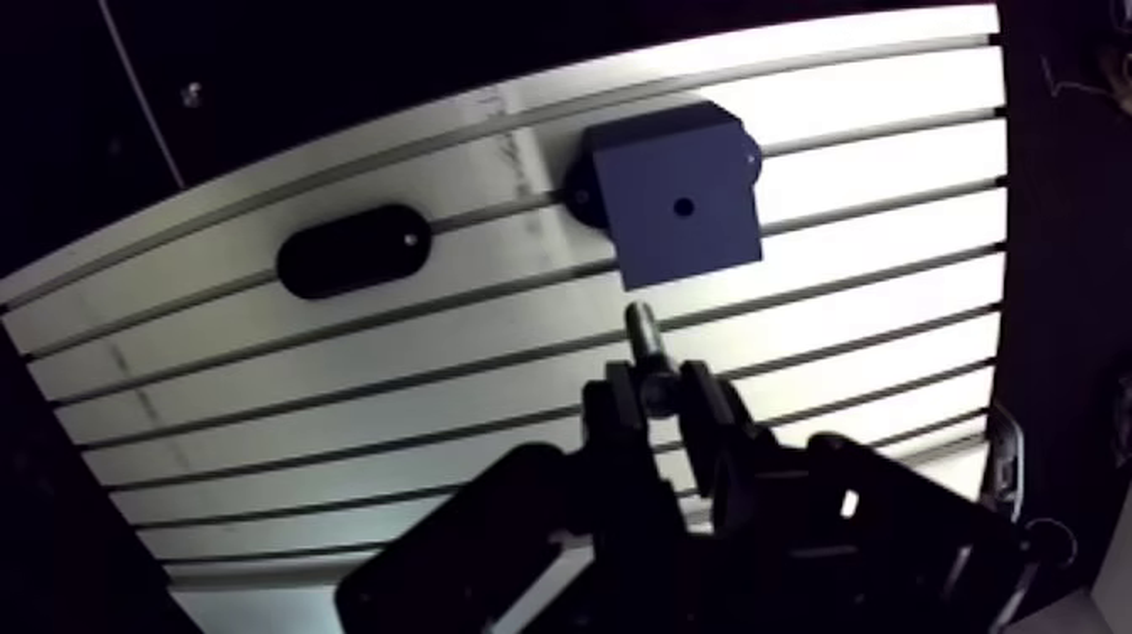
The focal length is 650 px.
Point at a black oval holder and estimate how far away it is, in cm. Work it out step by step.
Pixel: (352, 250)
Opposite edges: (343, 216), (365, 287)
Size in pixels = sqrt((365 - 343)^2 + (287 - 216)^2) = 74 px
Real size: about 4.6 cm
Depth = focal length * real size / size in pixels = 650 * 4.6 / 74 = 40.4 cm
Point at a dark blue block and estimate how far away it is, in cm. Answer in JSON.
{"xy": [674, 193], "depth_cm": 30.2}
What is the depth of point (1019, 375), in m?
1.56
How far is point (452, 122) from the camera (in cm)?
35.5
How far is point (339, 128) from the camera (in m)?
0.36
